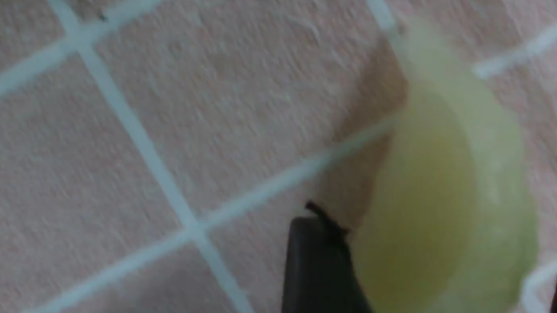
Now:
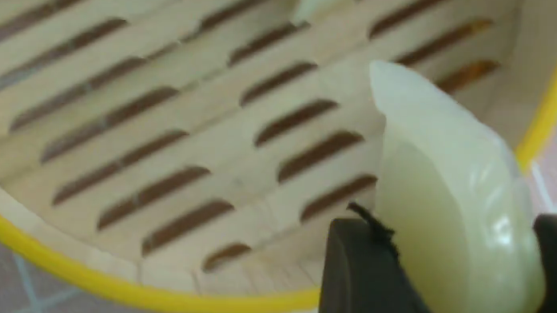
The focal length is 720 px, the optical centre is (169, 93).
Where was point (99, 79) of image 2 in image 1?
out of view
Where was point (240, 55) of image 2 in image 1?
out of view
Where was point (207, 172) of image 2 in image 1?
out of view
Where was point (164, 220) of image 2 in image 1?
out of view
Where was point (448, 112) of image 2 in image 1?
moved
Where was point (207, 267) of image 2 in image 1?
out of view
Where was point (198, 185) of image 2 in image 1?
out of view
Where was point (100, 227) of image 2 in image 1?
out of view
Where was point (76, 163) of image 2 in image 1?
out of view
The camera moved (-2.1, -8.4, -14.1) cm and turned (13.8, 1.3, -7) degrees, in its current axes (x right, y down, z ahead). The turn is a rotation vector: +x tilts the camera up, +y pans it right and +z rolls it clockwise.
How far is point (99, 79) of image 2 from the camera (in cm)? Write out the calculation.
Match in image 1: out of view, so can't triangulate
Estimated depth ~ 24.0 cm
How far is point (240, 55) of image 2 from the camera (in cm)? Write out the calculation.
Match in image 1: out of view, so can't triangulate
Estimated depth ~ 24.4 cm
